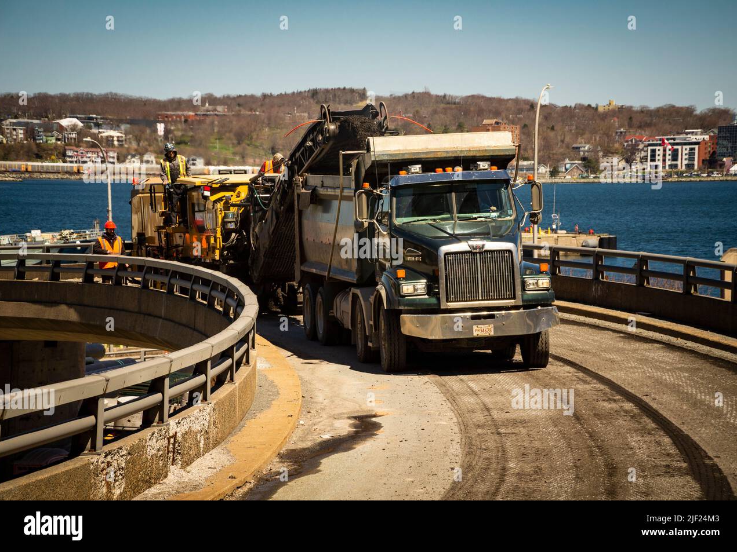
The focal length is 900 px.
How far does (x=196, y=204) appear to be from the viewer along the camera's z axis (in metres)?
25.0

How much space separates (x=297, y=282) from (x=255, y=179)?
386 cm

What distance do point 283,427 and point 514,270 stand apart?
4.89 m

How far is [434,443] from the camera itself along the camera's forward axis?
10.1 meters

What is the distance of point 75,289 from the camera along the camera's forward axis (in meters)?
22.0

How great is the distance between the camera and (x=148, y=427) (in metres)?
8.14

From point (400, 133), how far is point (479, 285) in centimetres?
545

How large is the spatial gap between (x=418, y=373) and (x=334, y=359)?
2.12 m

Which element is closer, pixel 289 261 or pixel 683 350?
pixel 683 350

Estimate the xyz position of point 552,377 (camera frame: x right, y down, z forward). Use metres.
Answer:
(2.75, 1.51, 13.47)

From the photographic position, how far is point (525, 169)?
17802 mm

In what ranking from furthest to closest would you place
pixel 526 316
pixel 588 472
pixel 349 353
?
1. pixel 349 353
2. pixel 526 316
3. pixel 588 472

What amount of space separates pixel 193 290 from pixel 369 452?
8696 millimetres

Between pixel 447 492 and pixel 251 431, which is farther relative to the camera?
pixel 251 431

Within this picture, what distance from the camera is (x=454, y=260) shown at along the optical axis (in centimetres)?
1344

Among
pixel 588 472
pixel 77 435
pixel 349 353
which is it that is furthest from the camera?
pixel 349 353

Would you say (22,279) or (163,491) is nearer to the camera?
(163,491)

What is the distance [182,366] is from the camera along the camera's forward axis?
28.0 feet

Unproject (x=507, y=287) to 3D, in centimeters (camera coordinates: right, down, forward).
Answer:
(208, 17, 1359)

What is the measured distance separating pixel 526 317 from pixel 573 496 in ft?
19.1

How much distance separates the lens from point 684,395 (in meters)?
12.0

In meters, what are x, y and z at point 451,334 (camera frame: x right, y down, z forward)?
(1.23, 0.87, 13.36)

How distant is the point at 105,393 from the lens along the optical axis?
7.10 metres
